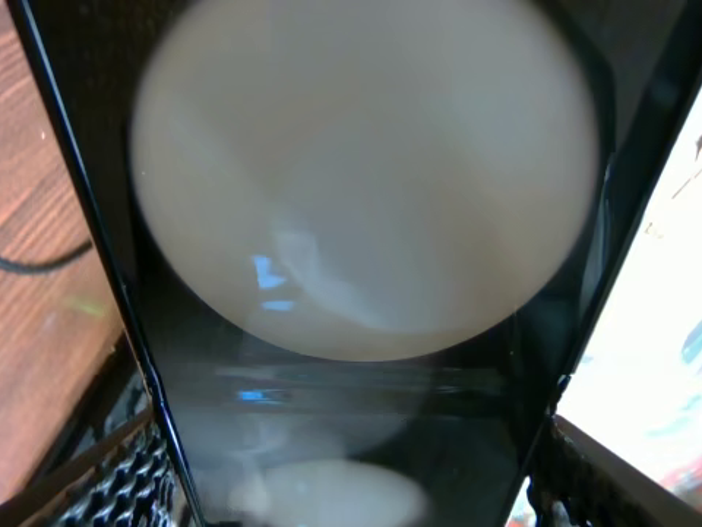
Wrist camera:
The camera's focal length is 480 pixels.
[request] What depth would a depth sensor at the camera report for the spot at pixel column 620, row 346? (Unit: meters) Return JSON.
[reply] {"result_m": 1.201}
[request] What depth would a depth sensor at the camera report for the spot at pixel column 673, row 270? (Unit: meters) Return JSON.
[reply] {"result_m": 1.012}
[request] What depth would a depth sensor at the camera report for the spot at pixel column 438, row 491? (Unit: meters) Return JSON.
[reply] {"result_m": 0.093}
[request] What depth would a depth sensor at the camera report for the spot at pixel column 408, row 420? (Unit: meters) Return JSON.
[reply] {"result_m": 0.082}
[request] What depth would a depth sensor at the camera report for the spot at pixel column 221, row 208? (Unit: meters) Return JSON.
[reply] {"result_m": 0.062}
